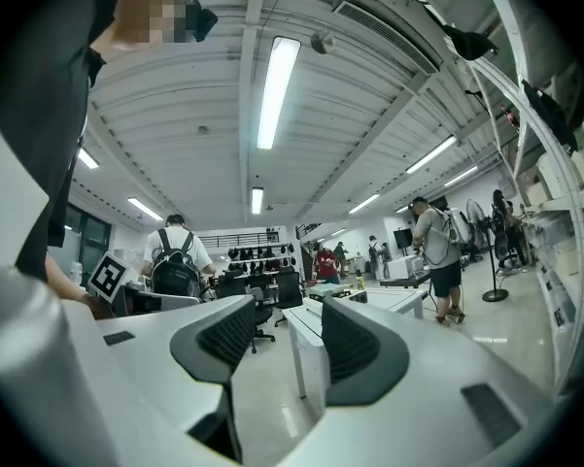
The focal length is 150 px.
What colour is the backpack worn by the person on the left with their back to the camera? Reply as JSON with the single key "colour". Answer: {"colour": "black"}
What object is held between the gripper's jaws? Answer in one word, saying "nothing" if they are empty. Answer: Nothing
Of the table at <303, 324> and pixel <383, 150>, which is a longer way from the camera? Answer: Pixel <383, 150>.
Camera distance of pixel <244, 251>? Roughly is fine. Say it as you would aloud. Answer: Four hundred three centimetres.
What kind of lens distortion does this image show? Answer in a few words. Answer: Wide-angle fisheye distortion
